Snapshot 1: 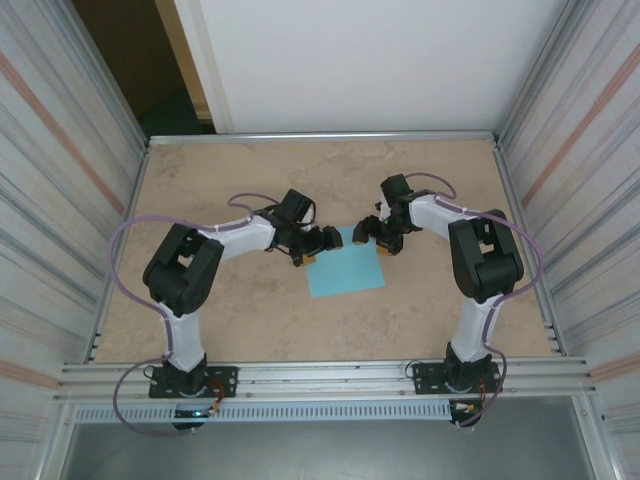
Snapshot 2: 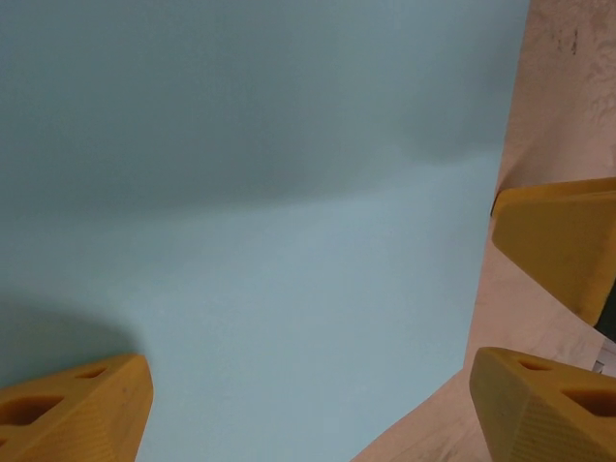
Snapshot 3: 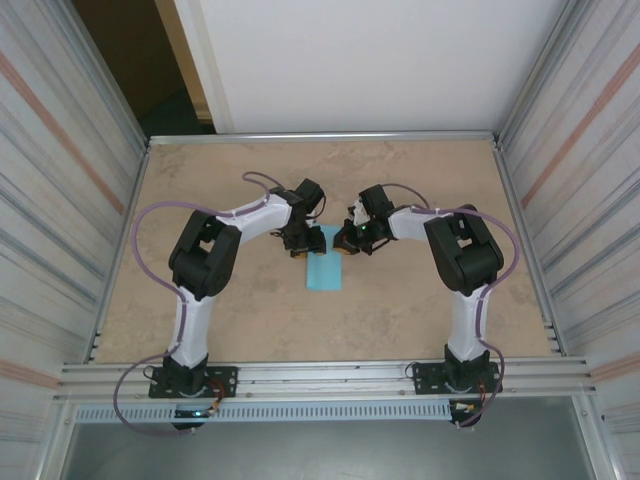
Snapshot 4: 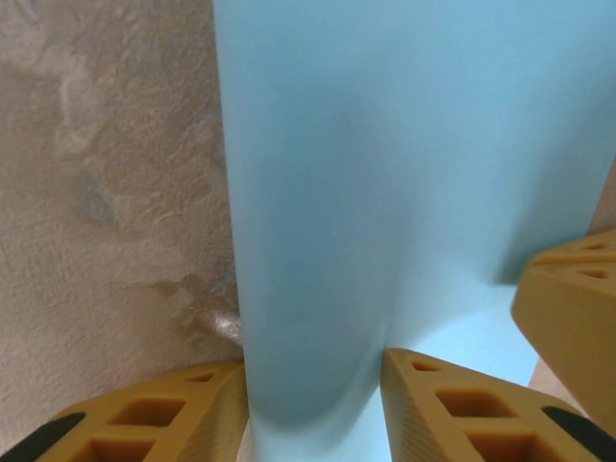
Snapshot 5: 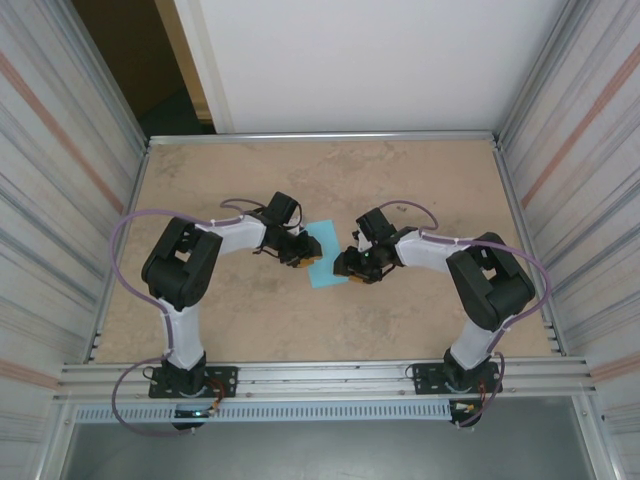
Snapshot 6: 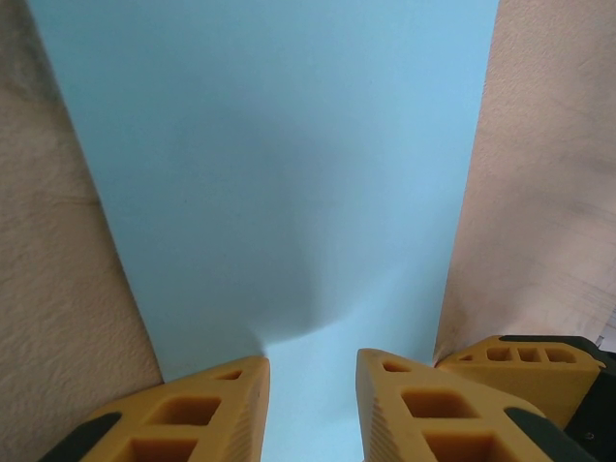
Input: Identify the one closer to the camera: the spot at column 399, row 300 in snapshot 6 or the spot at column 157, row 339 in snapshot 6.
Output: the spot at column 157, row 339 in snapshot 6
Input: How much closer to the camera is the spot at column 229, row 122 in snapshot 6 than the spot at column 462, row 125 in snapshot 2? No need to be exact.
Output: 9 cm
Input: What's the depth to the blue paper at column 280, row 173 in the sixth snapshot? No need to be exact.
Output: 7 cm
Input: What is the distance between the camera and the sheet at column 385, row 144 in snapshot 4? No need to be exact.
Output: 7 cm
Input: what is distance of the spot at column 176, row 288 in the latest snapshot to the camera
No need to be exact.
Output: 7 cm
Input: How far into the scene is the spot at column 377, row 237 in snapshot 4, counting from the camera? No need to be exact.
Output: 8 cm
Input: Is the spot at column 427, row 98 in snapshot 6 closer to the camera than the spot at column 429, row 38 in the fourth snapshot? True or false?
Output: false
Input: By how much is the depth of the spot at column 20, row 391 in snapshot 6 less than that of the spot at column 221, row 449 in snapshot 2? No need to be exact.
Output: 7 cm
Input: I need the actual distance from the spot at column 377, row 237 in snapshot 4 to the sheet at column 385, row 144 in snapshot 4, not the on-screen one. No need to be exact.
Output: 2 cm
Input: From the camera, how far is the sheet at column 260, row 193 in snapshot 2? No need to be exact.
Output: 10 cm
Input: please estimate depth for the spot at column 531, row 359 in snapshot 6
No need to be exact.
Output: 17 cm
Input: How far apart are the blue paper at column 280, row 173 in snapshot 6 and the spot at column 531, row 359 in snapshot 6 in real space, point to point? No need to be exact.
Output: 16 cm
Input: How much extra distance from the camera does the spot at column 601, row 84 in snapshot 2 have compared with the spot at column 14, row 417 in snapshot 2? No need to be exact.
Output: 15 cm
